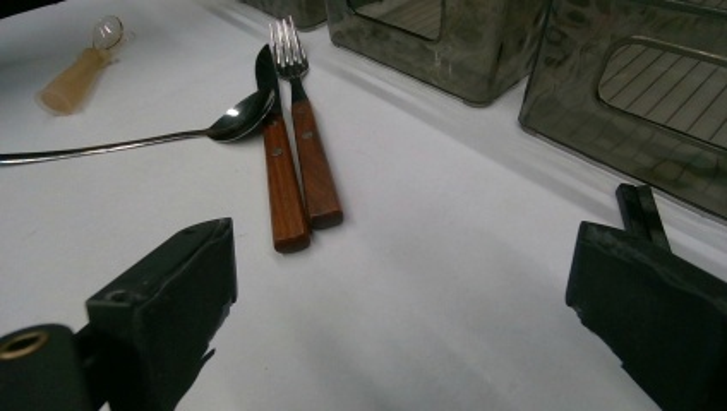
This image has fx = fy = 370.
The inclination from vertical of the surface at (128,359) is 38°.
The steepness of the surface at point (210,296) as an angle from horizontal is 90°.
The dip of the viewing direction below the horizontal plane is 49°.
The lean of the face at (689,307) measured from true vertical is 10°.
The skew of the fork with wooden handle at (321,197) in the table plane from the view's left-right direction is 75°.
